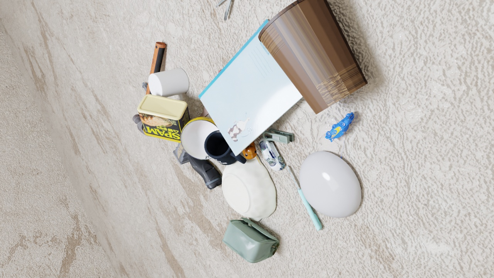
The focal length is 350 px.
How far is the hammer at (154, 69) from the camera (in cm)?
111.9
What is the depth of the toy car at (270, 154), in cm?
84.0
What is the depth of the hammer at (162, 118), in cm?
116.2
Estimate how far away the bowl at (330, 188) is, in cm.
73.3
